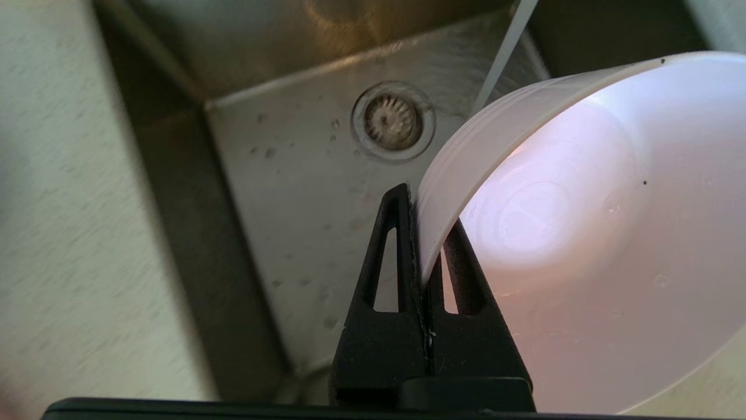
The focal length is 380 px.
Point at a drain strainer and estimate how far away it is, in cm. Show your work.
Pixel: (392, 111)
Opposite edges: (351, 121), (434, 121)
Size in pixels = 434 - 351 = 83 px
True size ≈ 11.6 cm
Distance = focal length * true size / size in pixels = 380 * 11.6 / 83 = 53.1 cm
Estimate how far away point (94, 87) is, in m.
0.285
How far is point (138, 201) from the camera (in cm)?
27.9
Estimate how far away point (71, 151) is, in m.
0.276
